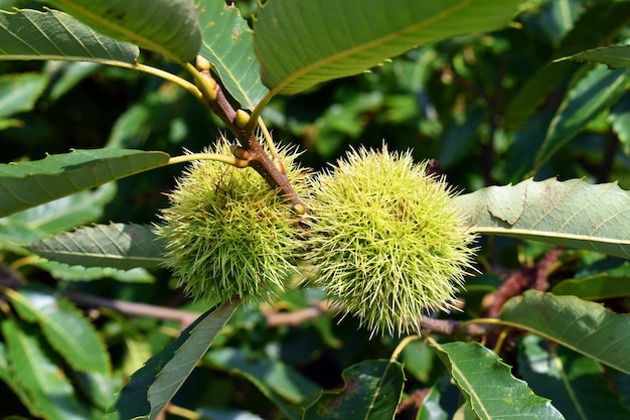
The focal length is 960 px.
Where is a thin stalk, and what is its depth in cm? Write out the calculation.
Position in the image: (209, 157)
Endpoints: (171, 157), (249, 162)
Size in pixels = √((249 - 171)² + (162 - 157)²) = 78 px
Physical size ≈ 2.5 cm
Depth = focal length × physical size / size in pixels = 960 × 2.5 / 78 = 30.8 cm
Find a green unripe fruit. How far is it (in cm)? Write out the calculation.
Position in the image: (387, 241)
Endpoints: (349, 154), (418, 331)
Size in pixels = √((418 - 349)² + (331 - 154)²) = 190 px
Physical size ≈ 6.3 cm
Depth = focal length × physical size / size in pixels = 960 × 6.3 / 190 = 31.8 cm
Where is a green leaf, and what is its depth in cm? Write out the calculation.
Position in the image: (105, 247)
Endpoints: (25, 247), (163, 247)
Size in pixels = 163 - 25 = 138 px
Physical size ≈ 5.2 cm
Depth = focal length × physical size / size in pixels = 960 × 5.2 / 138 = 36.2 cm
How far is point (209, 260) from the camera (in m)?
0.32
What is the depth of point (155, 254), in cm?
36.7
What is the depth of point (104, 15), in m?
0.25
